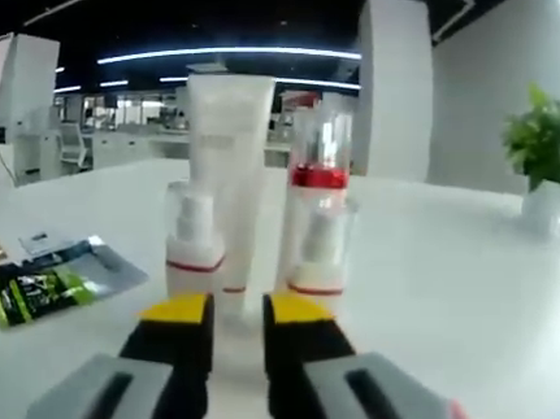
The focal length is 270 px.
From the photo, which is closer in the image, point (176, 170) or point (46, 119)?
point (176, 170)

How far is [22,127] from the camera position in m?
2.585

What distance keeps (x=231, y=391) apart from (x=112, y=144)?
3012mm

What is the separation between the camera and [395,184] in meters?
0.975

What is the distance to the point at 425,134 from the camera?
2.430 metres

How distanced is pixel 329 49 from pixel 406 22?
2013 millimetres

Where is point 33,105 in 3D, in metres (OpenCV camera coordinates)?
(-3.738, -1.512, 2.677)

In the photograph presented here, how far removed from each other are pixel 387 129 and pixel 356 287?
2.553 metres

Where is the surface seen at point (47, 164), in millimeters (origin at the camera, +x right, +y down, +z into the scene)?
(-3041, -520, 2612)

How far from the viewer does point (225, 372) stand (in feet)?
0.517

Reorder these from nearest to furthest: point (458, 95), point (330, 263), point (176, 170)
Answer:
point (330, 263) < point (176, 170) < point (458, 95)

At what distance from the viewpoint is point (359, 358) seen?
71mm

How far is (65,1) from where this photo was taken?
1954mm

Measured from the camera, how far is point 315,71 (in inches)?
175.01

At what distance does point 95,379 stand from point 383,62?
290.5 cm

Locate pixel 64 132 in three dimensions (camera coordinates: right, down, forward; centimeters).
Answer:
(-268.1, -90.9, 254.6)

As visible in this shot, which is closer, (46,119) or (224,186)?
(224,186)

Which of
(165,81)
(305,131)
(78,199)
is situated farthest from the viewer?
(165,81)

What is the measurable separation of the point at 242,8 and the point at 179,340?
13.057ft

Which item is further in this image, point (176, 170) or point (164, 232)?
point (176, 170)

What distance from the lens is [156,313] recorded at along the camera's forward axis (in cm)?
8.9

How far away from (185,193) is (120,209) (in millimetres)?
386

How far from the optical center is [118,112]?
416.0 centimetres
